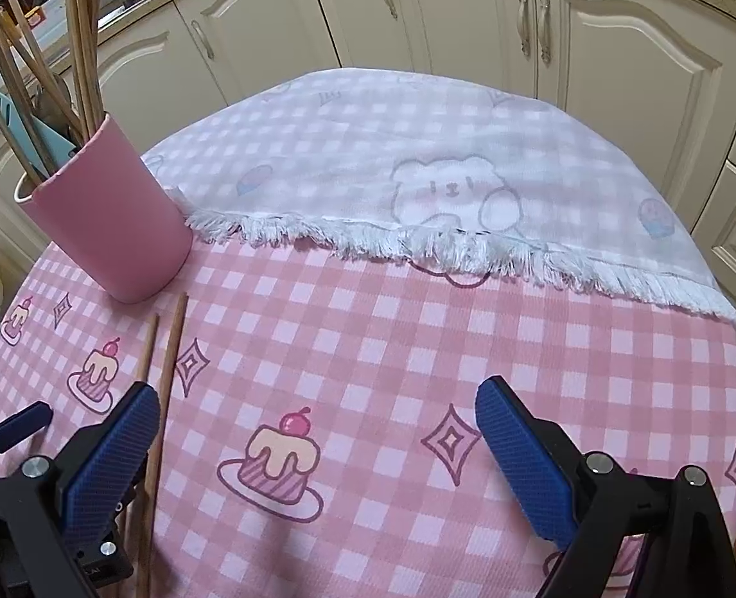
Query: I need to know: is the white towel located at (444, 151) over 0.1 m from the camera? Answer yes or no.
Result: Yes
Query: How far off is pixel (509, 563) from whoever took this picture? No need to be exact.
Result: 13 cm
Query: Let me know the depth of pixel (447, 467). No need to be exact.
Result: 15 cm
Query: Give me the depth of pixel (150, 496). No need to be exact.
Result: 17 cm
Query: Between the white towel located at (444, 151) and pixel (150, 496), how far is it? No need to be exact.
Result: 27 cm
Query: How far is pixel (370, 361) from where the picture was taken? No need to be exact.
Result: 19 cm
